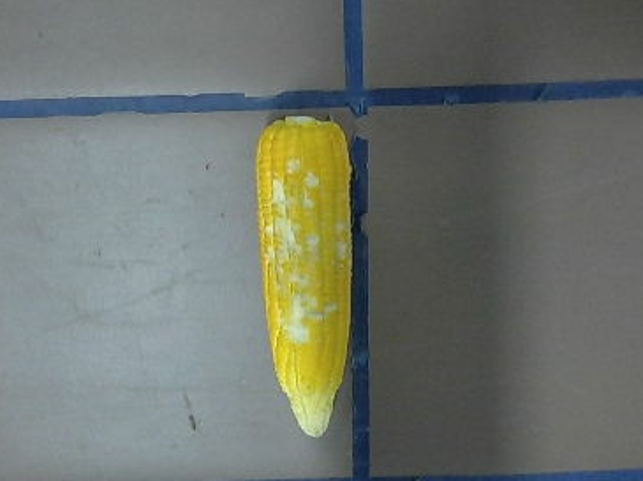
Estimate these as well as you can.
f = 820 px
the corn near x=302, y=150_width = 4.5 cm
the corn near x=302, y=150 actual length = 17.6 cm
